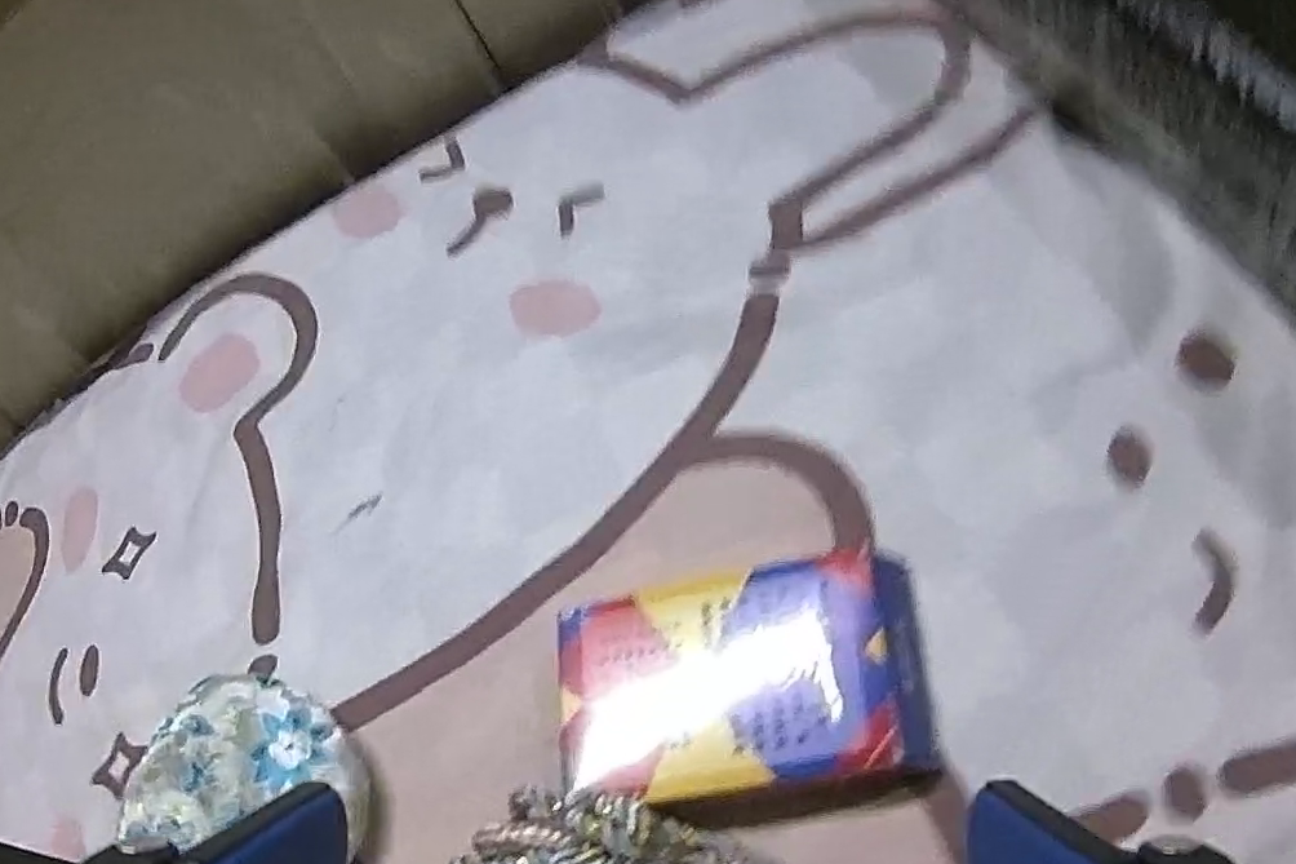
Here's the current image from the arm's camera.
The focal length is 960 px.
[request] How far does the bear-print blanket seen at [771, 277] sit from the colourful small box seen at [771, 673]?
Options: 13 in | 6 in | 27 in | 3 in
[reply] 6 in
[request] How long does the colourful small box seen at [771, 673] measure from end to end?
Options: 12 in | 4 in | 7 in
[reply] 4 in
[request] Could you check which is nearer to the camera, the colourful small box seen at [771, 673] or the bear-print blanket seen at [771, 277]?
Options: the colourful small box | the bear-print blanket
[reply] the colourful small box
